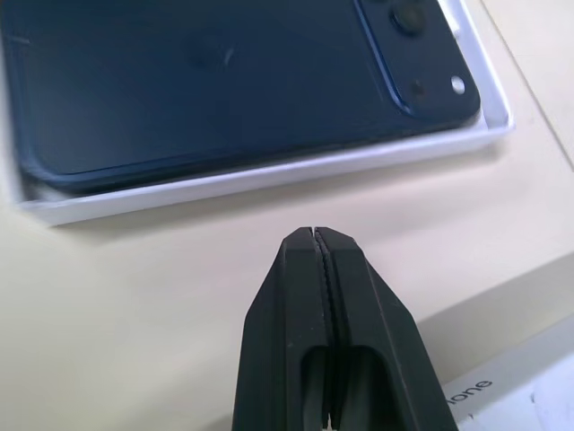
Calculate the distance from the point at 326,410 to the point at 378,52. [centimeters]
14.7
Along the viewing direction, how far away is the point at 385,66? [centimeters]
15.6
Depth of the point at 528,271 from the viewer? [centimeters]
16.7
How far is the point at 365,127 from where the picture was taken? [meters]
0.145
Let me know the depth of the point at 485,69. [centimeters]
19.1
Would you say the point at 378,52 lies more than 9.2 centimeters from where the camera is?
yep
